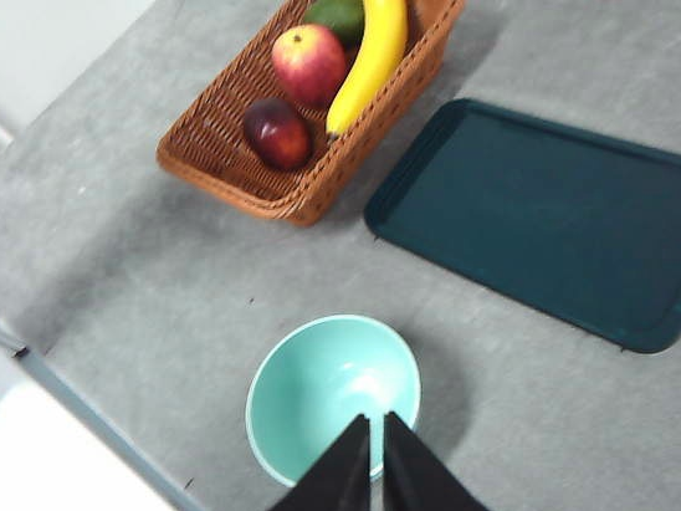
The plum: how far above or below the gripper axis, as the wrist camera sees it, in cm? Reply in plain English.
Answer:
Around 2.7 cm up, I think.
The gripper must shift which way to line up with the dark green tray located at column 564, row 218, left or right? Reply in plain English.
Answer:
Hmm, right.
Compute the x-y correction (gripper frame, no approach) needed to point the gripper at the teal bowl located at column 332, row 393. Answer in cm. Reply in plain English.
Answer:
Shift 3.2 cm left and 14.8 cm down.
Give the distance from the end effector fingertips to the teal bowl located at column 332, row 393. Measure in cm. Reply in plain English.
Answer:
The gap is 30.3 cm.
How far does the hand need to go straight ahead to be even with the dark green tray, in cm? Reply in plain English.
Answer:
Approx. 32.0 cm.
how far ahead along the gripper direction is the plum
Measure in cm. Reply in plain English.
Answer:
Looks like 41.4 cm.
